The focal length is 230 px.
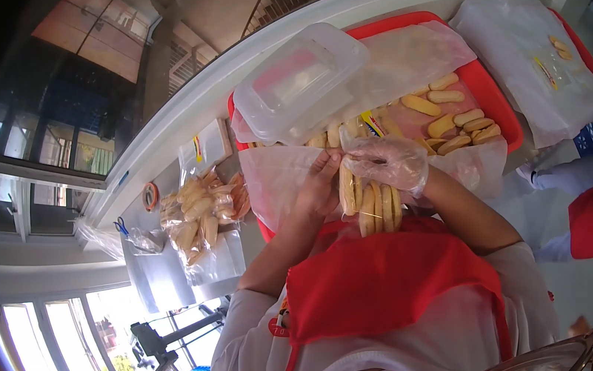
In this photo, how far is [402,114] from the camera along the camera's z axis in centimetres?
47.8

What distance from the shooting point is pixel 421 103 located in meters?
0.457

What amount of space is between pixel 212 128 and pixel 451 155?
630 millimetres

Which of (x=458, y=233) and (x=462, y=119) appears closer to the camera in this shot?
(x=458, y=233)

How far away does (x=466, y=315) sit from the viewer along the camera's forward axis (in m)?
0.141

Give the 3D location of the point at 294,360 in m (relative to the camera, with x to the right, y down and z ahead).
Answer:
(-0.007, 0.167, 0.172)

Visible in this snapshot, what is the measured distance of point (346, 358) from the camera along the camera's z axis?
14.9 centimetres

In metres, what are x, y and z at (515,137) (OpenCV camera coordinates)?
(0.429, -0.108, 0.284)

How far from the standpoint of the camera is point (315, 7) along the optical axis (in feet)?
1.528

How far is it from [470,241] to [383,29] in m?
0.512

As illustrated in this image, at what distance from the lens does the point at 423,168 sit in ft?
0.894

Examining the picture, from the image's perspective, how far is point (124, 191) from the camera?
78.2 cm

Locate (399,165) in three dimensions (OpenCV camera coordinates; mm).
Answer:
(137, -28, 281)

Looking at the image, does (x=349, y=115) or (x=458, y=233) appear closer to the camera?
(x=458, y=233)

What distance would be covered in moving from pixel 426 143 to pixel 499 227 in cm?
24.6

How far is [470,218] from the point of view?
0.257 metres

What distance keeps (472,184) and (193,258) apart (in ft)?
2.360

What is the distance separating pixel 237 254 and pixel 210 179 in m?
0.228

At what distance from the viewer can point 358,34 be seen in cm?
45.2

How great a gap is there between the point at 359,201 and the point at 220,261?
0.472 meters
